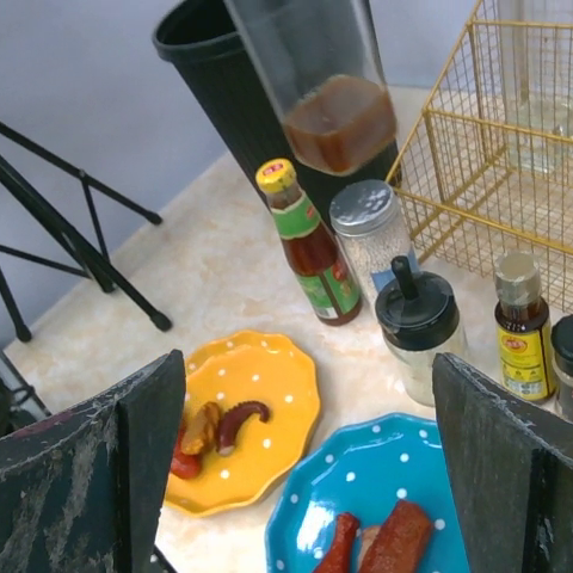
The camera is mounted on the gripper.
Which is nearer to the fingertips of the gripper, the yellow plate at pixel (248, 367) or the silver-lidded jar at pixel (368, 220)?

The silver-lidded jar.

How far across, left or right, is the blue plate at pixel (375, 464) from the jaws?

Right by 1.9 inches.

gripper pushed 2.6 inches where it points... still short of the blue plate at pixel (375, 464)? Yes or no?

Yes.

After a 22 inches push forward along its pointing axis, is the end effector still shy of the sauce bottle at pixel (315, 259)? Yes or no?

No.

